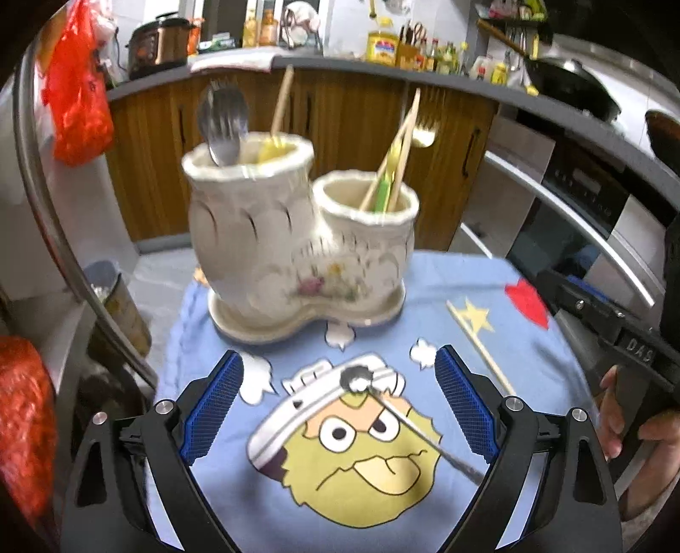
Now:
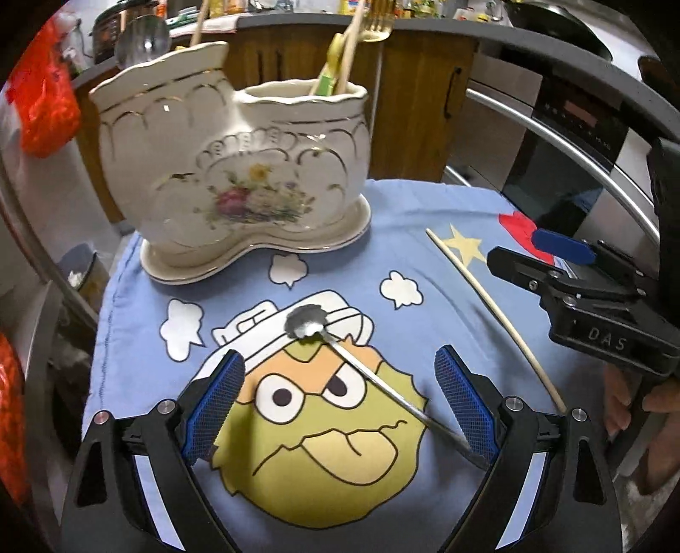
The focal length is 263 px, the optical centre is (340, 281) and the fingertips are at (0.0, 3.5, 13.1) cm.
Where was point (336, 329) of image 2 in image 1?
[378, 384]
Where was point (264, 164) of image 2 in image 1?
[340, 264]
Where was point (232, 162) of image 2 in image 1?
[317, 260]
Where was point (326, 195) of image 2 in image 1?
[381, 286]
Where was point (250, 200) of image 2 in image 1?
[323, 287]
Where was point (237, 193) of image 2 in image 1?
[315, 282]
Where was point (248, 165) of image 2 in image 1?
[328, 264]
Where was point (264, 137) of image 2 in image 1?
[343, 244]
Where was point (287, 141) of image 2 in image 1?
[361, 248]
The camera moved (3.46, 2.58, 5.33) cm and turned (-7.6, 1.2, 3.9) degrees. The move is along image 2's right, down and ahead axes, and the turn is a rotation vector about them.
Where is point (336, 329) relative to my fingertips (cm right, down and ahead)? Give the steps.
In image 1: (378, 384)
Lens distortion: too large to triangulate
Depth by eye ~ 16.2 cm
Right of the camera = (x - centre x) * depth / focal length = (336 - 340) * 16.2 / 263 = -0.2 cm
Down from the camera = (y - centre y) * depth / focal length = (329 - 281) * 16.2 / 263 = 3.0 cm
Offset = (right, down, depth) - fingertips = (-0.2, 3.0, 16.2) - (0.0, 3.5, 13.1) = (-0.2, -0.5, 3.1) cm
Between the fingers? no
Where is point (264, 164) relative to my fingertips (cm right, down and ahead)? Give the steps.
In image 1: (340, 264)
Lens distortion: too large to triangulate
Depth by eye ~ 12.5 cm
Right of the camera ~ -4.0 cm
Down from the camera ~ -6.2 cm
Offset = (right, down, depth) - fingertips = (-4.0, -6.2, 12.5) - (0.0, 3.5, 13.1) = (-4.0, -9.7, -0.6) cm
Between the fingers? no
